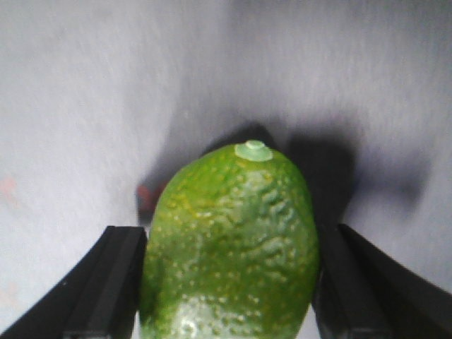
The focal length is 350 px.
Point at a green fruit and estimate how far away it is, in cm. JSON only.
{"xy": [231, 268], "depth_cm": 9.0}
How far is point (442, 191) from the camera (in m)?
0.118
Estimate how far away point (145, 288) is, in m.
0.098
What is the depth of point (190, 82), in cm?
11.4
